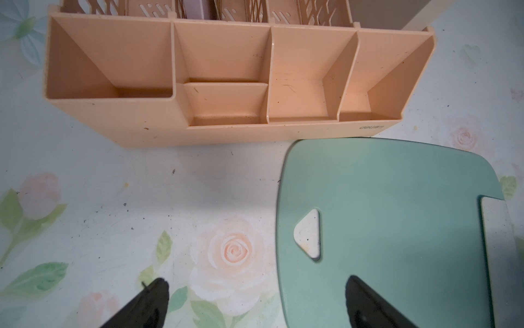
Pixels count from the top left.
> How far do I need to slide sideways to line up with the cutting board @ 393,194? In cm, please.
right: 18.6 centimetres
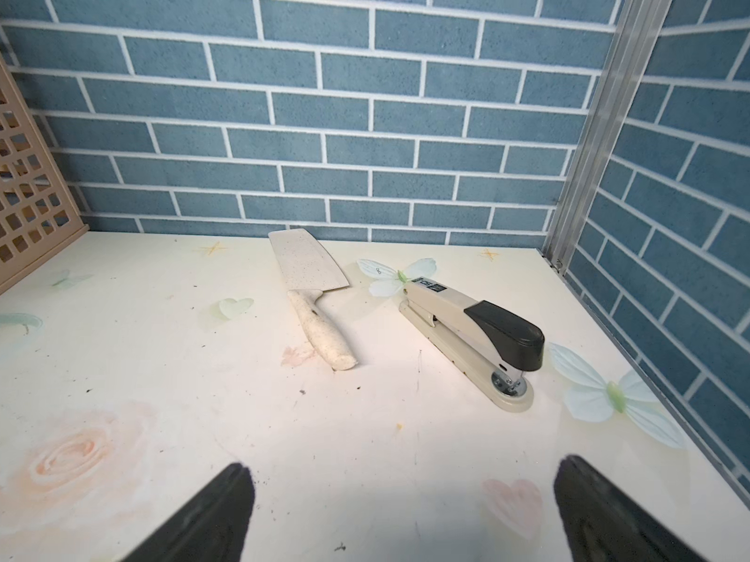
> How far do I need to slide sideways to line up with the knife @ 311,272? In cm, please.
left: 10.0 centimetres
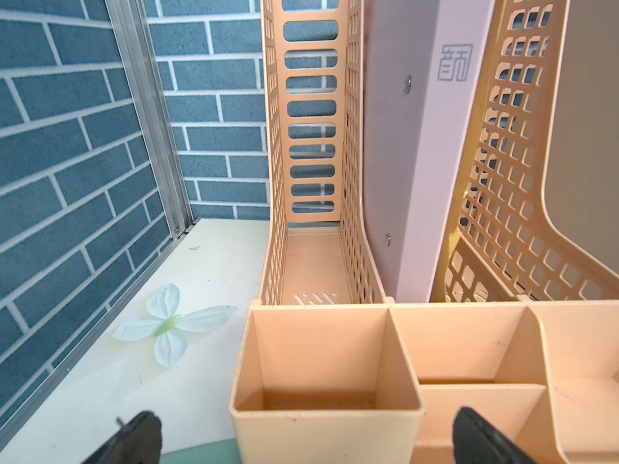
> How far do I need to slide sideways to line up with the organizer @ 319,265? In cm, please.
right: 1.4 centimetres
